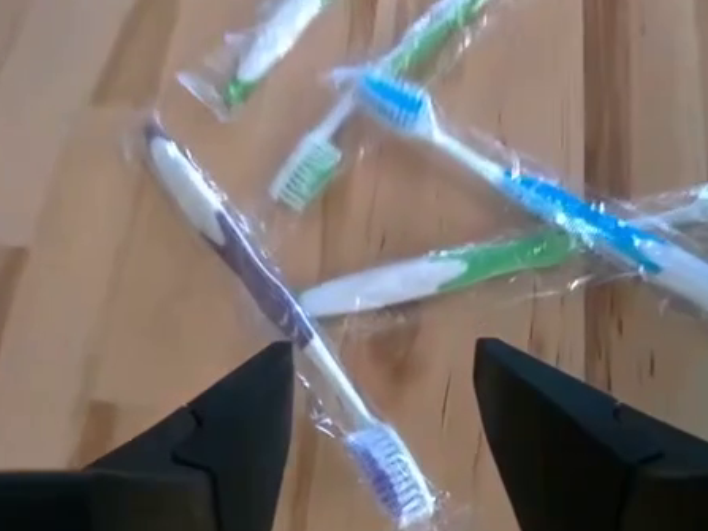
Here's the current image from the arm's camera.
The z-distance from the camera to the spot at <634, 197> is 19.1 centimetres.
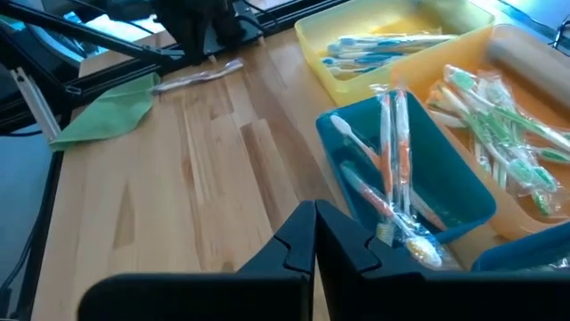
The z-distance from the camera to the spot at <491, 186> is 27.4 centimetres.
